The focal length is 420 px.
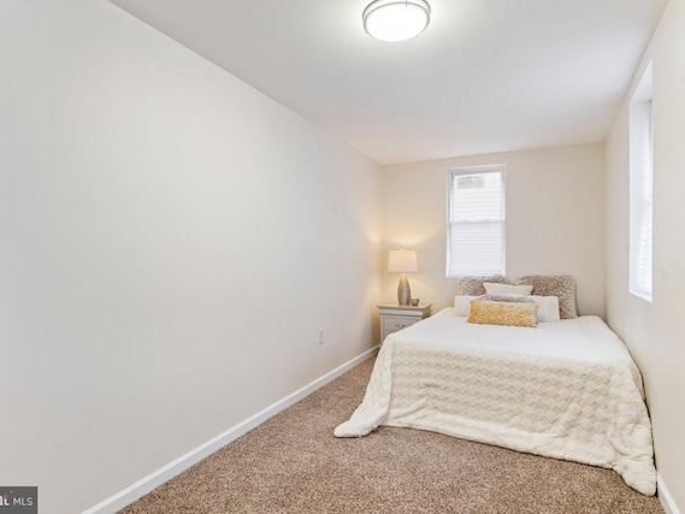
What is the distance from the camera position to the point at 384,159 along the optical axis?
475cm

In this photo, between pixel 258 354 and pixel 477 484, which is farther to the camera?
pixel 258 354

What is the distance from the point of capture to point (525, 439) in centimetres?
244

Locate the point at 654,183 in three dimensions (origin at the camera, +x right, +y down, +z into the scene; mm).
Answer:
(1524, -359, 2084)

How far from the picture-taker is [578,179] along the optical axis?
4217 mm

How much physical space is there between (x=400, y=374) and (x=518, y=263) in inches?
88.7

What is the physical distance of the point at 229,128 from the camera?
2.58m

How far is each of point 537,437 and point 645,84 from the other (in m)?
2.12

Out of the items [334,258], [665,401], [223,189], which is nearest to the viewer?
[665,401]

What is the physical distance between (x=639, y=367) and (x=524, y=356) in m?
0.62

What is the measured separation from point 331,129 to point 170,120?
1749 mm

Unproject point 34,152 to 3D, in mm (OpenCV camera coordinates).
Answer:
(-1151, -391, 1574)

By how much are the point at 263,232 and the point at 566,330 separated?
2442 millimetres

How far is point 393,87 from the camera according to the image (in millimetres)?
2760

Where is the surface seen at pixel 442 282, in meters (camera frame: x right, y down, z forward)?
(1.12, 0.28, 4.75)

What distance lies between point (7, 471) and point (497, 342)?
2.63m

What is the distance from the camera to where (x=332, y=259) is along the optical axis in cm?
383

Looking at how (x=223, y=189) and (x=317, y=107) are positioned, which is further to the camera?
(x=317, y=107)

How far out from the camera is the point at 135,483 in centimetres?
196

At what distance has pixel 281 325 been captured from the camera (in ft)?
10.1

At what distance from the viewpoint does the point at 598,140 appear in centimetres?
405

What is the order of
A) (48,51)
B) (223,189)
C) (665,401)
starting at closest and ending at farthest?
(48,51) → (665,401) → (223,189)

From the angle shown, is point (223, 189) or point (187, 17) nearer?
point (187, 17)
